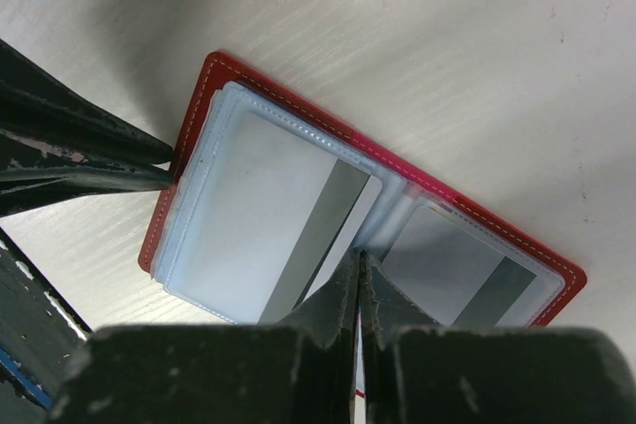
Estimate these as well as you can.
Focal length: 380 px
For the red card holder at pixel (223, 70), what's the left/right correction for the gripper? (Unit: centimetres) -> 4.9 centimetres left
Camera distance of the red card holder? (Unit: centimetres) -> around 13.7 centimetres
